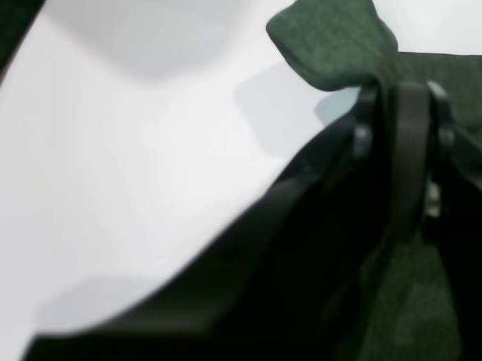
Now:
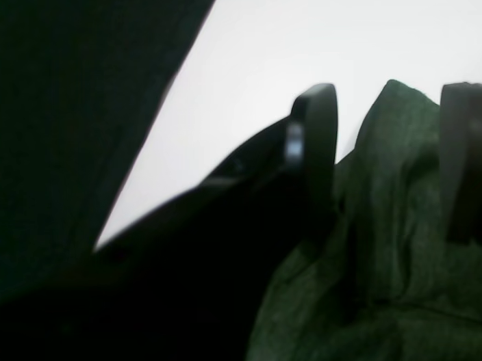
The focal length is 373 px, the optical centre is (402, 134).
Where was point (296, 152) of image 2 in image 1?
moved
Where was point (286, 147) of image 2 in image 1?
on the gripper
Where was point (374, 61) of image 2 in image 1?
hidden
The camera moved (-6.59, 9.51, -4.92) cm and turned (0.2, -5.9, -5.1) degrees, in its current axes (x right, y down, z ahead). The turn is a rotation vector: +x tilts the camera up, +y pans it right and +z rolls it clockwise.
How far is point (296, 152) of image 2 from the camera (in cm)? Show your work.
Match in image 1: it moved, so can't triangulate
Depth: about 8.7 cm
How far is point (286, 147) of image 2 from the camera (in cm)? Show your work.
Match in image 1: it moves with the camera, so can't triangulate
Depth: about 8.8 cm
